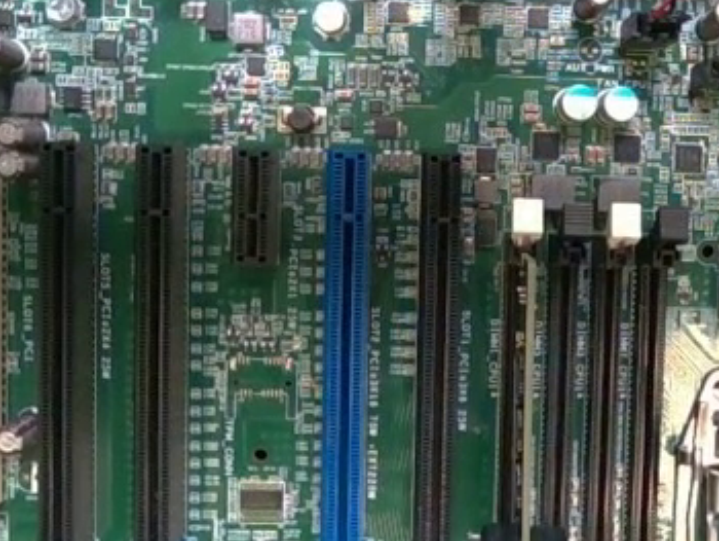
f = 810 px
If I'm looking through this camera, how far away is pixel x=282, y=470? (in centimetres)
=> 19.2
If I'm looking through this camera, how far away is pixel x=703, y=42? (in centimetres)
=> 17.8
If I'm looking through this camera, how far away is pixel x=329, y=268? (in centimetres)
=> 18.0
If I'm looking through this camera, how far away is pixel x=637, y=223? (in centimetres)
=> 16.3
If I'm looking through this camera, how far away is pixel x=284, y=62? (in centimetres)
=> 18.5
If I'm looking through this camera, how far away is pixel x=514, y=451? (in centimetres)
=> 18.7
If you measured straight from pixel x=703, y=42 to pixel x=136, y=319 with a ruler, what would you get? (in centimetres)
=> 14.4
